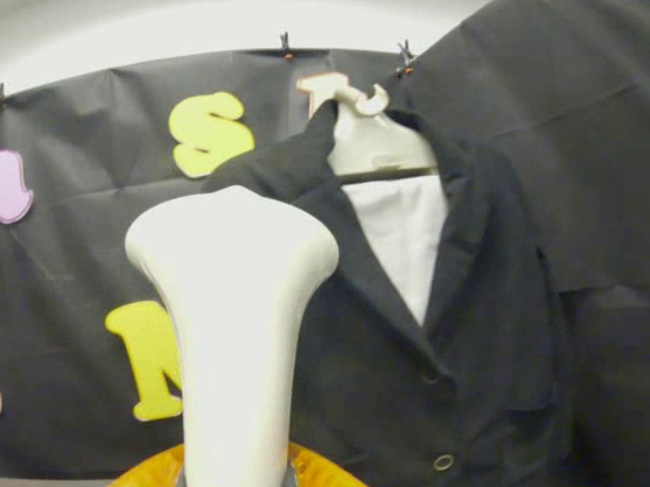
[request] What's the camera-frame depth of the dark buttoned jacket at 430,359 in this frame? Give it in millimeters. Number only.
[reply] 347
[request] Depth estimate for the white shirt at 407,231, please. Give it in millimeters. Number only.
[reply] 398
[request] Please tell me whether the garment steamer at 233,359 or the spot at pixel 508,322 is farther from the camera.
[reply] spot at pixel 508,322
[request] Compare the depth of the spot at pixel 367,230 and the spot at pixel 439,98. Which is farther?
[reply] spot at pixel 439,98
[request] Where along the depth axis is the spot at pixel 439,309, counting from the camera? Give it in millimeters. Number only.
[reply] 371
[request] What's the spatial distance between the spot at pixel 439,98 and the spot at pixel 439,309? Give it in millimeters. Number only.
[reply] 820
